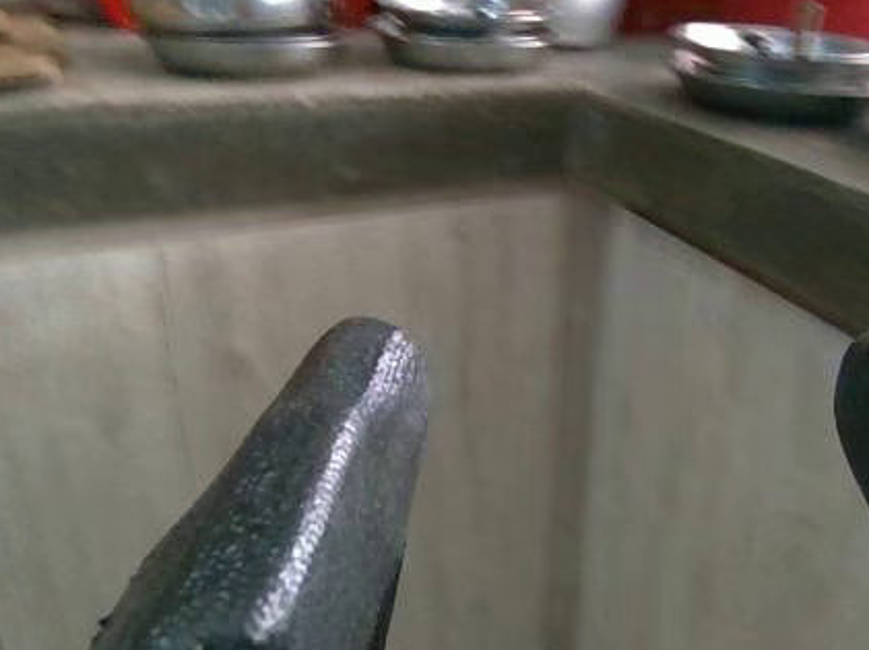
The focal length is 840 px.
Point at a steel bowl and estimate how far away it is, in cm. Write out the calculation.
Location: (199, 3)
Endpoints: (129, 1), (331, 1)
Apparent size = 331 - 129 = 202 px
True size: about 14.7 cm
Depth = focal length * true size / apparent size = 840 * 14.7 / 202 = 61.1 cm
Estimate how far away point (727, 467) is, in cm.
65.1
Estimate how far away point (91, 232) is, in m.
0.557
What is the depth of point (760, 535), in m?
0.631
